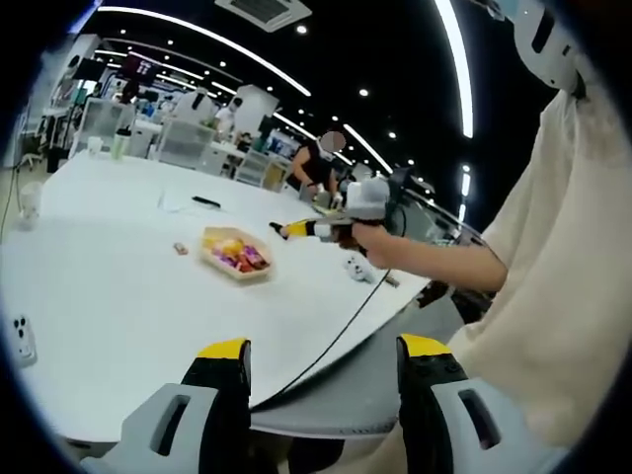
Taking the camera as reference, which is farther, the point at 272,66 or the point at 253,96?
the point at 253,96

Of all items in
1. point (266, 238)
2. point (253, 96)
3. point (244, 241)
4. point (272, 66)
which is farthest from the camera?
point (253, 96)

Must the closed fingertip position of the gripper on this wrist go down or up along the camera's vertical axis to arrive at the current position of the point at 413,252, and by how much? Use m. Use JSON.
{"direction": "up", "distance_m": 0.033}

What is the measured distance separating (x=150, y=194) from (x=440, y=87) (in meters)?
3.283

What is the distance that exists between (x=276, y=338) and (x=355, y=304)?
32.2cm

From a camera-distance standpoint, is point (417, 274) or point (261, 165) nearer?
point (417, 274)

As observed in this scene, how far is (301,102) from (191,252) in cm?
546.8

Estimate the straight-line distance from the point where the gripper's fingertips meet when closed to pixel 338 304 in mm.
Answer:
459

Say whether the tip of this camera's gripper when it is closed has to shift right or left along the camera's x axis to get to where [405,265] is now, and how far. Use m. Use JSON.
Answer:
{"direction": "right", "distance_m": 0.145}

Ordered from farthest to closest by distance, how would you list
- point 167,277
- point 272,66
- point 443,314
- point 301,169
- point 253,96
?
point 253,96
point 272,66
point 301,169
point 443,314
point 167,277

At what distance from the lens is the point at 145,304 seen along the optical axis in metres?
0.238

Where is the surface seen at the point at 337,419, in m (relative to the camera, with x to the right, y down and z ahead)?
(0.027, 0.273, 0.235)

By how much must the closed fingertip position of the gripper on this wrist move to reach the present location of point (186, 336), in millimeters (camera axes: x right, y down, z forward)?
(-199, 92, 120)

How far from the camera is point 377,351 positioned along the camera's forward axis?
0.445 metres

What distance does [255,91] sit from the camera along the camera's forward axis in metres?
4.348

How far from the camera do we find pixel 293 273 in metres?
0.598

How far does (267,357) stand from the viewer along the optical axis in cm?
29.5

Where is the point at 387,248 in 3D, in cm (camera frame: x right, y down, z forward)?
(11.4, 1.1, 33.9)

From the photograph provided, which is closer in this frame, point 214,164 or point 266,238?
point 266,238

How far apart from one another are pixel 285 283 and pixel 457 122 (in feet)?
11.689

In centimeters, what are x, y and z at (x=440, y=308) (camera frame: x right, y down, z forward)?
(27.7, 15.3, 40.3)

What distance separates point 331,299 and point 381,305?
22.7 cm

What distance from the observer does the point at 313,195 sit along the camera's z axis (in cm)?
182.9

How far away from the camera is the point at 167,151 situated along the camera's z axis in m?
1.278

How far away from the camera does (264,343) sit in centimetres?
32.2

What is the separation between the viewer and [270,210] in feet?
3.367

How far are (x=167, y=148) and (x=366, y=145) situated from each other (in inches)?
179.03
